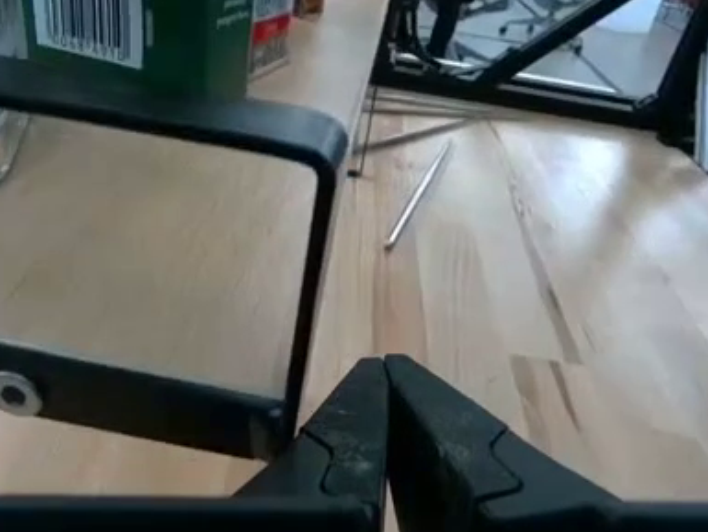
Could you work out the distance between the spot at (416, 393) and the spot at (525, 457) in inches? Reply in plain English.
Straight line: 0.9 inches.
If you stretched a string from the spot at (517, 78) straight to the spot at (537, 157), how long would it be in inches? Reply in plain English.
Straight line: 7.9 inches.
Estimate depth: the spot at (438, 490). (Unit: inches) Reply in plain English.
Around 2.9 inches.
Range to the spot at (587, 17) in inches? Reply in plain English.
Close to 26.3 inches.
